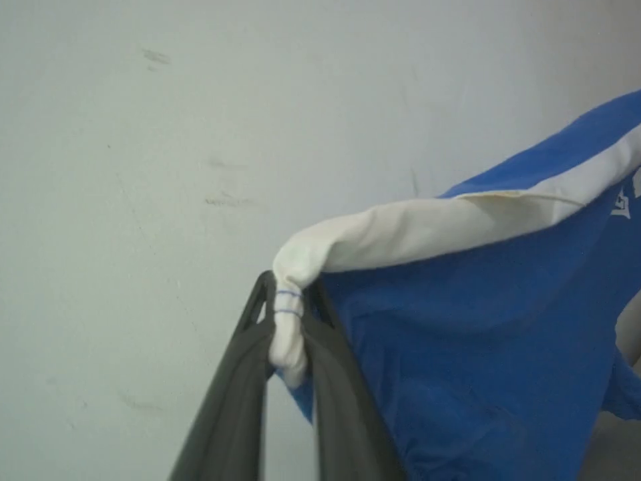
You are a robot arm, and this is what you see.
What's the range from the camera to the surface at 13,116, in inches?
6
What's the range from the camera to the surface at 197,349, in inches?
8
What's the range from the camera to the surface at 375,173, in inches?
9
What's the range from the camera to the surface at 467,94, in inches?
10
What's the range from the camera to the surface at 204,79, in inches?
7
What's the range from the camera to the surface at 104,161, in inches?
7
